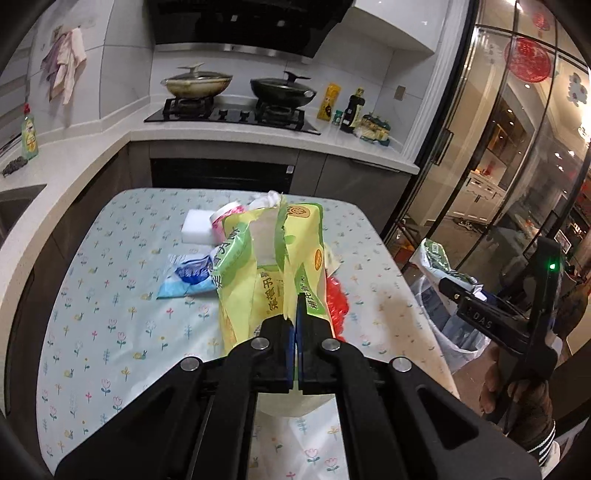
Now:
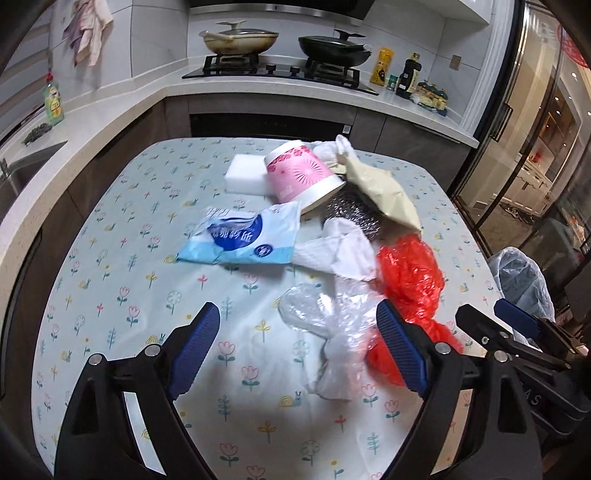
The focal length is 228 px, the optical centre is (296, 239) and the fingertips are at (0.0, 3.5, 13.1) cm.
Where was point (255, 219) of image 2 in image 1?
[207, 259]
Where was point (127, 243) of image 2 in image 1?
[110, 284]
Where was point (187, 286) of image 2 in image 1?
[159, 316]
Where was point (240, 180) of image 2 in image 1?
[193, 233]
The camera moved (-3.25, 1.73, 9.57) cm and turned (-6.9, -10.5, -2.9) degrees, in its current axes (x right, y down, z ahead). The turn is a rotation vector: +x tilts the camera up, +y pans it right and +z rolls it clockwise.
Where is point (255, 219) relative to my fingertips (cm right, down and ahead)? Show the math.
In image 1: (207, 259)
Lens distortion: too large to triangulate
Depth by eye ≈ 23.7 cm
Right of the camera = (x - centre x) · depth / focal length = (255 - 296) · 23.7 / 228 = -4.3 cm
Down from the camera = (y - centre y) · depth / focal length = (219 - 239) · 23.7 / 228 = -2.1 cm
Offset = (right, down, depth) - fingertips = (-4.3, -2.1, 23.7) - (0.0, 3.5, 13.1) = (-4.3, -5.6, 10.6) cm
Between the fingers? no
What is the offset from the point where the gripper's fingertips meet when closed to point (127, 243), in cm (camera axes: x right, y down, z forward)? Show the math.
In image 1: (110, 284)
Lens distortion: too large to triangulate
Depth by eye ≈ 23.8 cm
Right of the camera ≈ -21.9 cm
Down from the camera ≈ 0.4 cm
Offset = (right, down, depth) - fingertips = (-21.9, 0.4, 23.8) - (0.0, 3.5, 13.1) = (-21.9, -3.1, 10.7) cm
Between the fingers? no
